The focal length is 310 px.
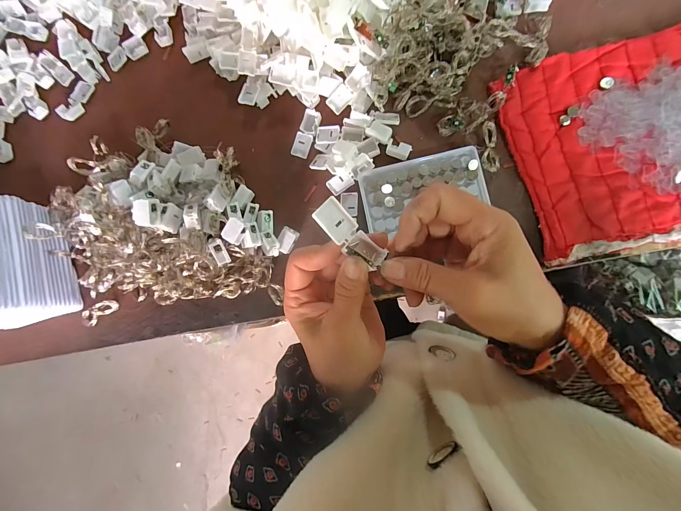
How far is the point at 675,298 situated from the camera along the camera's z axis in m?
0.634

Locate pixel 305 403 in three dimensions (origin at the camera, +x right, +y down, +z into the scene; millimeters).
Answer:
(-26, 111, 231)

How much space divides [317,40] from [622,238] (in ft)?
1.212

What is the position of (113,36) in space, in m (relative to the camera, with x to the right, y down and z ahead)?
(-0.299, -0.288, 0.407)

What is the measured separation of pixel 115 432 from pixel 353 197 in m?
1.431

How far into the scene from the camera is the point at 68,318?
39.6 cm

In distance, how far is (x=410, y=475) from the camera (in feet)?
0.705

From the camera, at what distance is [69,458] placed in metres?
1.246

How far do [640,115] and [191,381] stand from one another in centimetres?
129.4

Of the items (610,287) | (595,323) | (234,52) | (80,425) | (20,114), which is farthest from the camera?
(80,425)

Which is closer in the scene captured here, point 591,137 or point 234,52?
point 591,137

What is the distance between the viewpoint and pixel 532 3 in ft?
1.101

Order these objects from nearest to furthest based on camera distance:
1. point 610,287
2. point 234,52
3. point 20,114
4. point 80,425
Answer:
point 234,52 → point 20,114 → point 610,287 → point 80,425

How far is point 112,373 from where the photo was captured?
47.05 inches

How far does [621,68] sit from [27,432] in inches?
81.87

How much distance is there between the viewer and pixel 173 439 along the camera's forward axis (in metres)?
1.092

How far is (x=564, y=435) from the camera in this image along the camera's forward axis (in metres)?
0.190

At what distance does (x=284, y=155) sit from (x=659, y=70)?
1.321 feet

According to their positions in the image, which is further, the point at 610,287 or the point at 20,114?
the point at 610,287

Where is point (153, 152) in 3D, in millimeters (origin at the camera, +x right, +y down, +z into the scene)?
(-225, -124, 372)

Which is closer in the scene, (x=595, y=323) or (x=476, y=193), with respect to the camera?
(x=595, y=323)

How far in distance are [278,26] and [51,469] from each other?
1806 mm

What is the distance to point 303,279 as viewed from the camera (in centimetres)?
23.0
